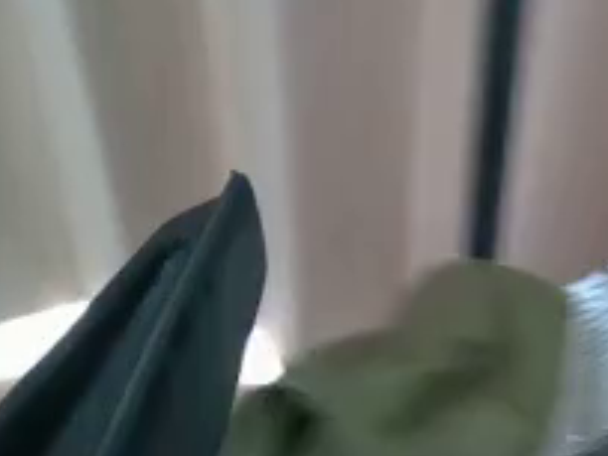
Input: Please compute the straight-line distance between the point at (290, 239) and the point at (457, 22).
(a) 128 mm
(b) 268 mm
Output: (b)
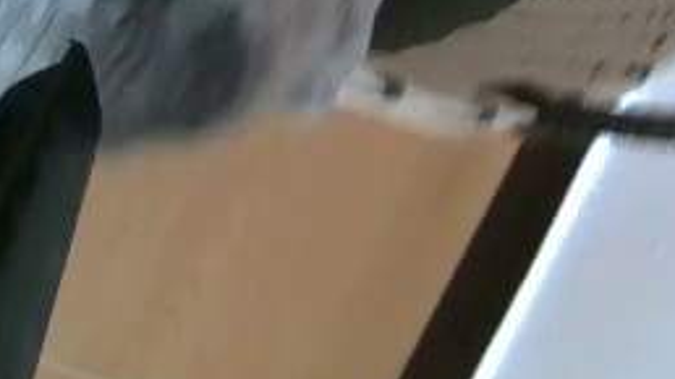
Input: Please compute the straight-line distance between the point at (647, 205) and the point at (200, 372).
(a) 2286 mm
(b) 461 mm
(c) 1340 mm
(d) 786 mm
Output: (b)
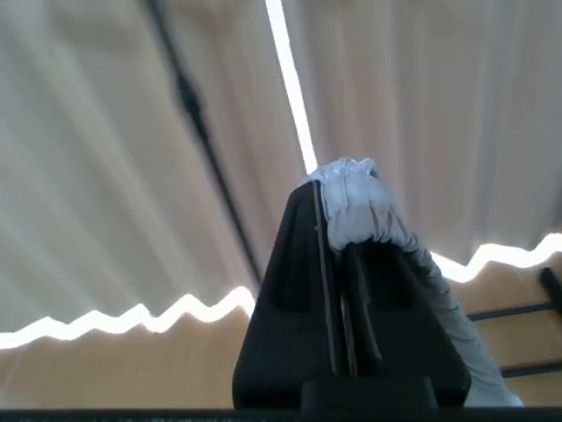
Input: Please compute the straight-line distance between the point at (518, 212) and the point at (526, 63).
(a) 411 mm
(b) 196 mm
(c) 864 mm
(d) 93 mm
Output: (a)
